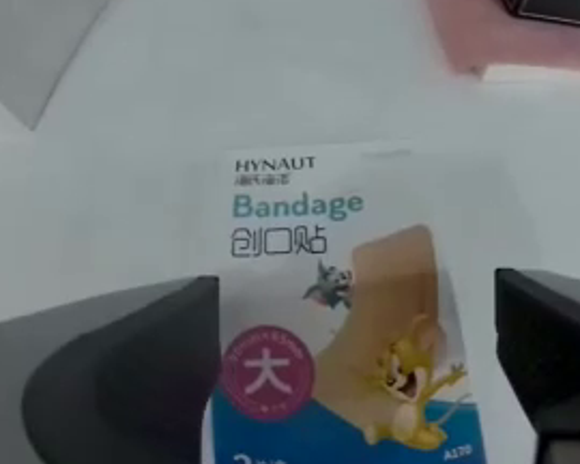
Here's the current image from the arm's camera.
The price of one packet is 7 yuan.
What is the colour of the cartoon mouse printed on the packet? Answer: The cartoon mouse is yellow.
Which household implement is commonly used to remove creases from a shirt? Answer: A clothes iron
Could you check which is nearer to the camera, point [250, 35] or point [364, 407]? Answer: point [364, 407]
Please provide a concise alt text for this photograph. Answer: A packet with cartoon characters printed on it lies on a pale surface between two dark gripper fingers.
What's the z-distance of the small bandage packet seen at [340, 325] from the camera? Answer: around 13.4 cm
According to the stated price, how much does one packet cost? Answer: 7 yuan
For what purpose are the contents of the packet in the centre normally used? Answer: They are normally used to cover and protect minor cuts and scrapes.
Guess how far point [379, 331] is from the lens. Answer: around 13.1 cm
